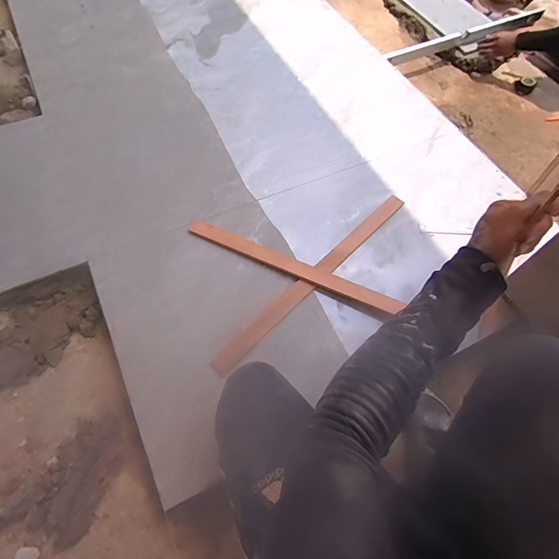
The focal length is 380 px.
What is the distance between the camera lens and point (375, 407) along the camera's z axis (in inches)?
13.13

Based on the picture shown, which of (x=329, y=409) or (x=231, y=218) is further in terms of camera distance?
(x=231, y=218)

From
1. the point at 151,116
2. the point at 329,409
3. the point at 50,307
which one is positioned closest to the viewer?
the point at 329,409

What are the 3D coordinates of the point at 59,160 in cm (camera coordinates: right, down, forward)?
(-64.2, -34.8, 109.7)

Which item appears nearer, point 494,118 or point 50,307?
point 50,307

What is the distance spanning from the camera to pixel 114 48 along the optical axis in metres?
1.42

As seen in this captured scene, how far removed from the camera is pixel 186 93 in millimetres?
1236

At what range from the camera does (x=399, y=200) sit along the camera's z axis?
1.08 metres

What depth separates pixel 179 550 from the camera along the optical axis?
70.3cm

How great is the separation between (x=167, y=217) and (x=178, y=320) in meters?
0.30

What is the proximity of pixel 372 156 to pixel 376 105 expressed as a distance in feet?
0.88

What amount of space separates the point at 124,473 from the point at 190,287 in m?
0.42

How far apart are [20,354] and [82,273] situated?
22.8 centimetres

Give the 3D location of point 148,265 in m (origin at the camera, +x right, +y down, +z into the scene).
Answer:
(-0.330, -0.034, 0.946)

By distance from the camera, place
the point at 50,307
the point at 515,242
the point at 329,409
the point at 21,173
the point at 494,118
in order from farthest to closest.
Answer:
the point at 494,118
the point at 21,173
the point at 50,307
the point at 515,242
the point at 329,409

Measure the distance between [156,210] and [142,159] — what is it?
0.654 ft

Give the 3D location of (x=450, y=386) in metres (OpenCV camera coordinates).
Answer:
(0.391, 0.244, 0.858)

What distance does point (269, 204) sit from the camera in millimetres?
1067

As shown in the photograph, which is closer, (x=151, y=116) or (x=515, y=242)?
(x=515, y=242)

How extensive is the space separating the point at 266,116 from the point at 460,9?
4.310ft

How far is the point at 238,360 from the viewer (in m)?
0.83

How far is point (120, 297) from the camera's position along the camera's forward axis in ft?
2.96

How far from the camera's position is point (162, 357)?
2.740ft
